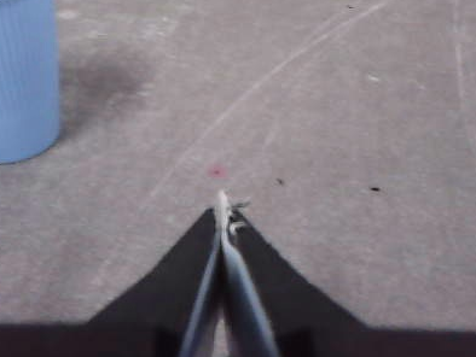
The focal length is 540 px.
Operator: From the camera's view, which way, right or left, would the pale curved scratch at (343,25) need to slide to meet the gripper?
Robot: left
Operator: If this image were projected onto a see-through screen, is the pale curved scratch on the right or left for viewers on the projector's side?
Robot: right
